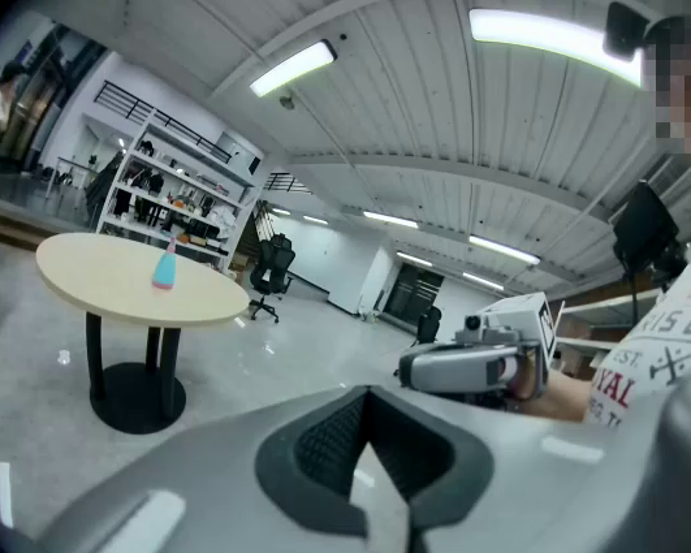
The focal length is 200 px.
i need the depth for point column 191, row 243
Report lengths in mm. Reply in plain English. Seen from the camera, point column 191, row 243 lies at a depth of 2442 millimeters.
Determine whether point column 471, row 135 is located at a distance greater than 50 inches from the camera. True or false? True.
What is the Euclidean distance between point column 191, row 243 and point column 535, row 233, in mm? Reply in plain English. Point column 535, row 233 lies at a distance from point column 191, row 243 of about 5112 millimeters.
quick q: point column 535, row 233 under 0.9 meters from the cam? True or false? False.
